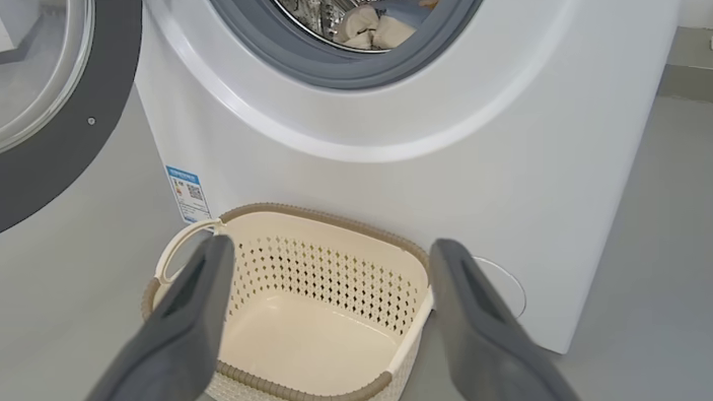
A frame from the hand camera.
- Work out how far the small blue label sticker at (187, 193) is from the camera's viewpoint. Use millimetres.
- Maybe 698mm.
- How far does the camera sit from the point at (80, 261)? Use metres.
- 0.72m from the camera.
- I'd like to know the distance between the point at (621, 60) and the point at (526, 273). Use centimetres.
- Approximately 22cm.
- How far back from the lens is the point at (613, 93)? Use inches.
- It's about 14in away.
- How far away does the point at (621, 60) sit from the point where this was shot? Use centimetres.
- About 35cm.
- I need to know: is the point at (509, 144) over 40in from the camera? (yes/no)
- No.
